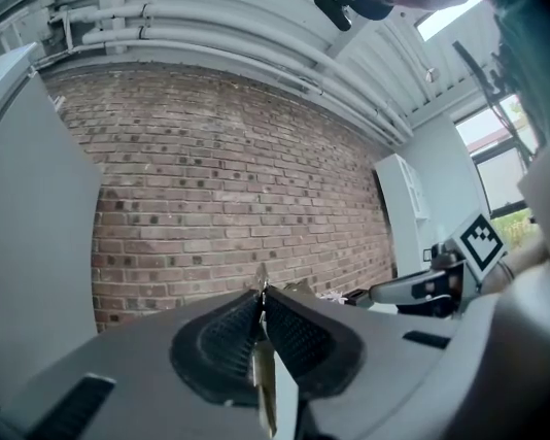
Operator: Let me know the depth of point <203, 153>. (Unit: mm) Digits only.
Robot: 703
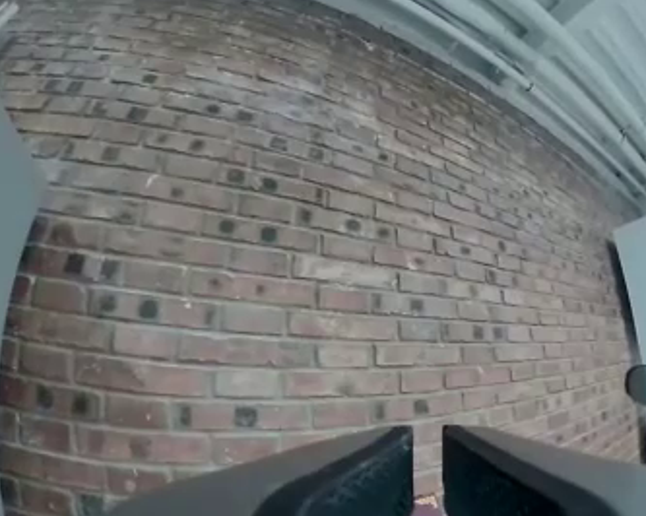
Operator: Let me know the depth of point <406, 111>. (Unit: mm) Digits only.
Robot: 909
